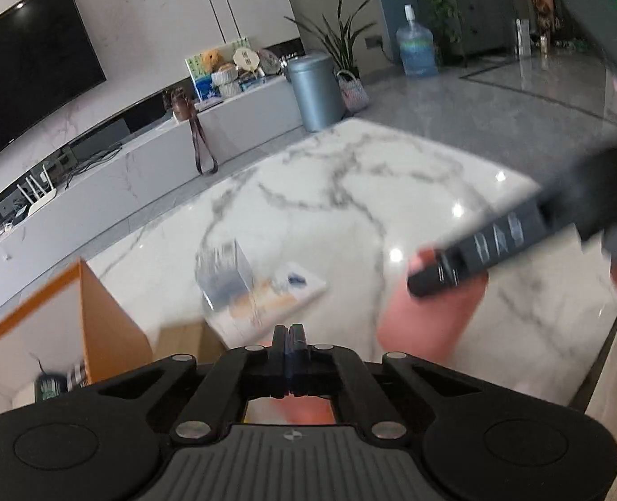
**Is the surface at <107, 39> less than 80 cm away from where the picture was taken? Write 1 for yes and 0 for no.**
0

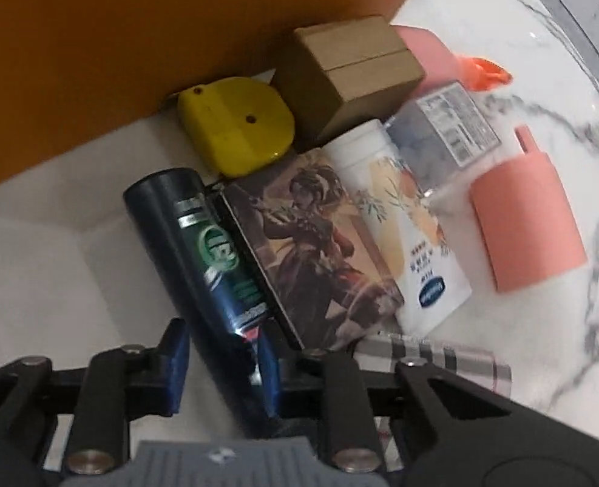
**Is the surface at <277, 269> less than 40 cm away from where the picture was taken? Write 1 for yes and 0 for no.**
1

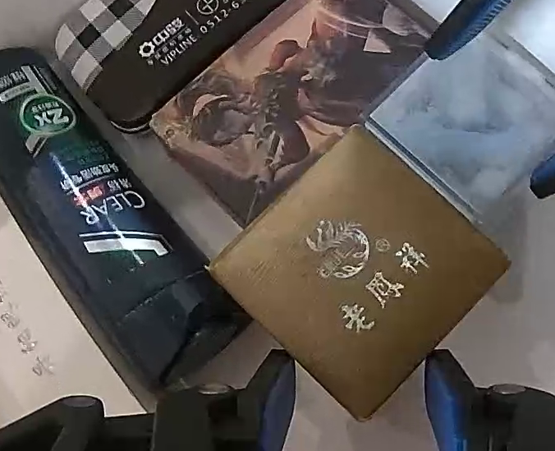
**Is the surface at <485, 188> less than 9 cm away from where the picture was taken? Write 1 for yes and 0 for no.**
0

